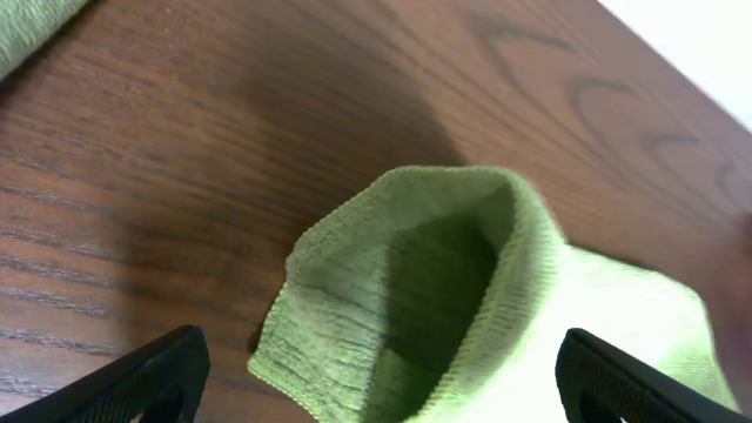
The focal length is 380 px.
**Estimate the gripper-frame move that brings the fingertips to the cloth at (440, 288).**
right 31 mm, down 44 mm, forward 81 mm

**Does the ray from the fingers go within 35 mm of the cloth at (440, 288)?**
no

